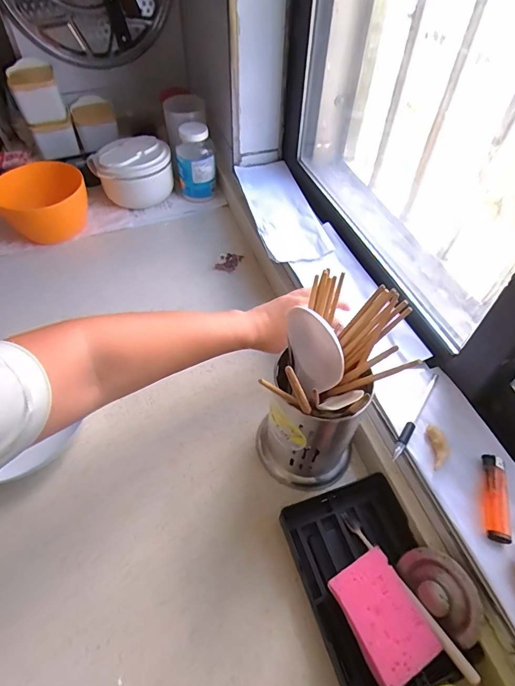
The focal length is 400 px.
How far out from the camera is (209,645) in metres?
0.396

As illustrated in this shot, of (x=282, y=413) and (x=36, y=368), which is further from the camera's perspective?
(x=282, y=413)

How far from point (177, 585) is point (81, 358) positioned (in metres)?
0.282

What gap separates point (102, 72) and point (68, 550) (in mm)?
1007

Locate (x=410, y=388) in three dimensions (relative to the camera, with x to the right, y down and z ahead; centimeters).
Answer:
(18.3, 5.5, 47.6)

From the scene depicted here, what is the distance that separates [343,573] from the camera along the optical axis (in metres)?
0.386

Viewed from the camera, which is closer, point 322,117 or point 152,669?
point 152,669

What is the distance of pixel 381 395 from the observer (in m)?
0.462

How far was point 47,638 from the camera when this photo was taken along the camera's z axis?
39.6cm

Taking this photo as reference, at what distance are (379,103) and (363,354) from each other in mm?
661

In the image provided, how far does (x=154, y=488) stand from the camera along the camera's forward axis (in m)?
0.486

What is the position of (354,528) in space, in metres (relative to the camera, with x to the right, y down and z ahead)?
(0.110, 0.211, 0.450)

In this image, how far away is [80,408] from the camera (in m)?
0.313

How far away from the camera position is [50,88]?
877mm

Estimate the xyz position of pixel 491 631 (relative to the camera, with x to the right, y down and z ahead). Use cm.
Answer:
(21.5, 26.5, 36.4)

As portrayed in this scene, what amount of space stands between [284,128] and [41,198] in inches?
18.13

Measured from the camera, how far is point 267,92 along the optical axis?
2.345 ft

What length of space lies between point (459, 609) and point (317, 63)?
2.534 feet

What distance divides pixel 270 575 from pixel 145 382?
252 millimetres

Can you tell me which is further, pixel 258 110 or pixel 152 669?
pixel 258 110

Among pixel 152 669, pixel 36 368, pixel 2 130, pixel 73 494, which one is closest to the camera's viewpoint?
pixel 36 368

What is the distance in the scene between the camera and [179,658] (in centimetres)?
39.1

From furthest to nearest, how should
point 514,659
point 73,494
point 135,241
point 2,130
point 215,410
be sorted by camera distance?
point 2,130
point 135,241
point 215,410
point 73,494
point 514,659
